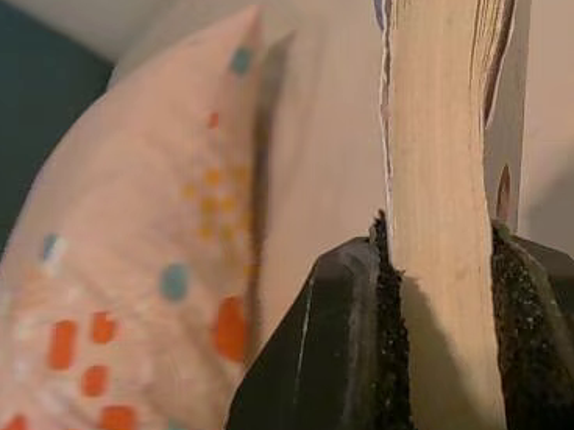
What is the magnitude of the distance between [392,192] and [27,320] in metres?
0.521

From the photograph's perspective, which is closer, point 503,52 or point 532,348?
point 532,348

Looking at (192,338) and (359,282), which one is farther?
(192,338)

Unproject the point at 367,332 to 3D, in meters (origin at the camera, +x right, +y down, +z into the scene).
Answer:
(0.009, 0.013, 0.067)

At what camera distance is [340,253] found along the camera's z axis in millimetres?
84

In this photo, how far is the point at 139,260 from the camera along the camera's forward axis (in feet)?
1.751

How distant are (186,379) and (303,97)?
0.310 m

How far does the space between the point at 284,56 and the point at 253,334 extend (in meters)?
0.336

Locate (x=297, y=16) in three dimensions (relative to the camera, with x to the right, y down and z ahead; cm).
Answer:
(1.4, -24.0, 75.2)

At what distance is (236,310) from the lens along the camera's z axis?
21.71 inches

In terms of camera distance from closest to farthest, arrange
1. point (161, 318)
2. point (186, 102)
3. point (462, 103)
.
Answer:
point (462, 103)
point (161, 318)
point (186, 102)

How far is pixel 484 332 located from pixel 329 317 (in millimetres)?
21

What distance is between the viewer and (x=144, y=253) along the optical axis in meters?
0.536

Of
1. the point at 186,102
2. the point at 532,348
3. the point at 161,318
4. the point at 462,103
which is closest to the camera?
the point at 532,348

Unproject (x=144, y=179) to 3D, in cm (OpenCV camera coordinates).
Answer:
(-12.3, -3.2, 57.4)

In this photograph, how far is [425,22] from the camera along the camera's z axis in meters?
0.094

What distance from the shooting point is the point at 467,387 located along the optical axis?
7.4 cm

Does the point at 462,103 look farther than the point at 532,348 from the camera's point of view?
Yes

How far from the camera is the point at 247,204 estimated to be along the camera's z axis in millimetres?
605

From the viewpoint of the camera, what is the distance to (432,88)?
9.1 centimetres

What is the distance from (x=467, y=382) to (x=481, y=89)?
4.2cm

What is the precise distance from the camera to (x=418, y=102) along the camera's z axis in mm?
92
